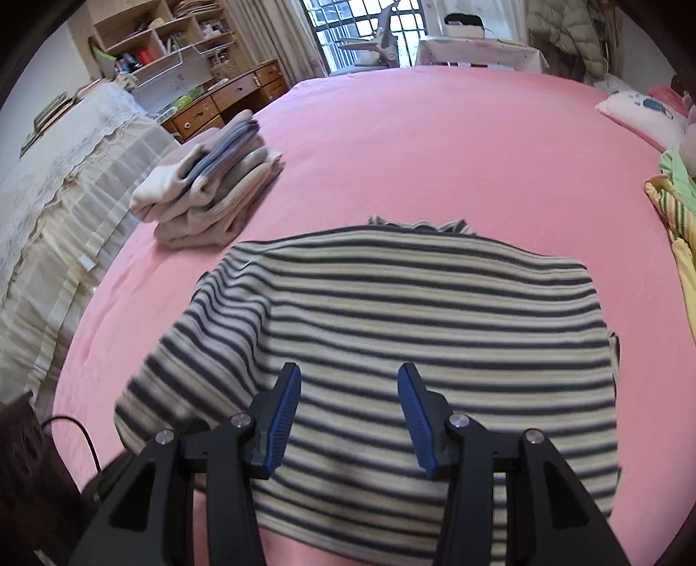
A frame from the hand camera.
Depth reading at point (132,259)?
444 mm.
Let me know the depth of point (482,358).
197 mm.
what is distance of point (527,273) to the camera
222 mm.
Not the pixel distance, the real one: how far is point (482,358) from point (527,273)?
105 mm.
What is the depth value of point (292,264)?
295 mm.
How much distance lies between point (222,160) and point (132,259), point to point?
340 mm.
